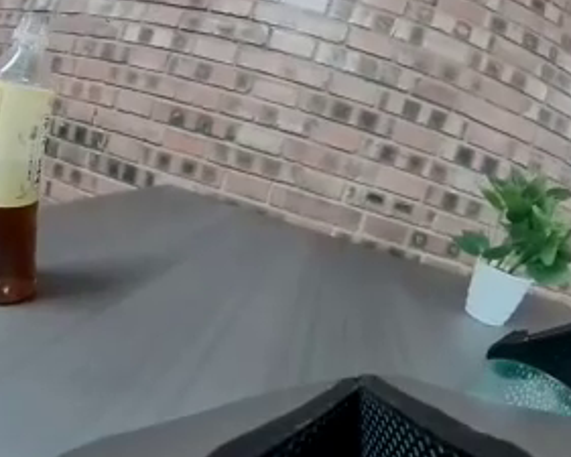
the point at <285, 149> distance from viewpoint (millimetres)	740
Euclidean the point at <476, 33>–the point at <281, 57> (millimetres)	499
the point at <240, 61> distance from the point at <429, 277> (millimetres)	687
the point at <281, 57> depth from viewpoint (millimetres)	695
